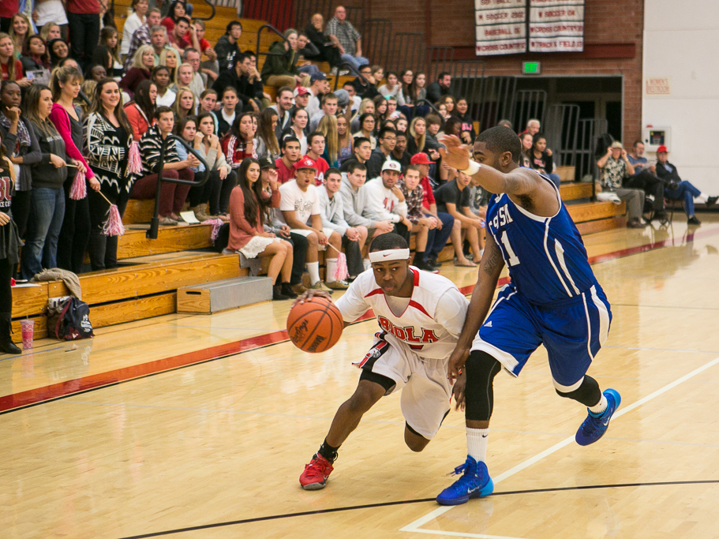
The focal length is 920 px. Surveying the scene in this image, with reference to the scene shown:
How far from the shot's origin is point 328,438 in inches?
163

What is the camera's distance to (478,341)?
400 cm

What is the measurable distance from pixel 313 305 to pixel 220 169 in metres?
6.28

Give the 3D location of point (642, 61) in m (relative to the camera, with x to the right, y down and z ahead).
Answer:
(6.12, -4.51, 20.07)

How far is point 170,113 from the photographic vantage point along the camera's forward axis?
9.46m

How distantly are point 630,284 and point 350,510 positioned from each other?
7455 millimetres

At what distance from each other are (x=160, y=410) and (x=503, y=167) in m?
2.68

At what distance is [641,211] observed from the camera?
1777 cm

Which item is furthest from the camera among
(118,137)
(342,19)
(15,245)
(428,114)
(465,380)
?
(342,19)

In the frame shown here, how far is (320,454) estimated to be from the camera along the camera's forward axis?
4.14 metres

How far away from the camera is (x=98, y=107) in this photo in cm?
845

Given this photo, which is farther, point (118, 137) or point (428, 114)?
point (428, 114)

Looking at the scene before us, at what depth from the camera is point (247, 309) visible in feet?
29.9

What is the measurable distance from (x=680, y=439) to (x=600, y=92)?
57.7ft

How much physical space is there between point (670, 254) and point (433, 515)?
1057 centimetres

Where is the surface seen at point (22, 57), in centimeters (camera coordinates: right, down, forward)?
(-354, -223, 968)

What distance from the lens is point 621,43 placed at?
19990mm

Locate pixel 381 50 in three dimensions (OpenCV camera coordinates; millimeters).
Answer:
(501, -4980, 20988)

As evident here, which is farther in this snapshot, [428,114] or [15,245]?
[428,114]

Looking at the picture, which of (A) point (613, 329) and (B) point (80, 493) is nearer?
(B) point (80, 493)

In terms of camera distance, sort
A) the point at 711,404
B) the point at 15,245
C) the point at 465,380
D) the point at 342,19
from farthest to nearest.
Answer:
1. the point at 342,19
2. the point at 15,245
3. the point at 711,404
4. the point at 465,380

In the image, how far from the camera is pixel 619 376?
627 centimetres

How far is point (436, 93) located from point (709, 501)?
556 inches
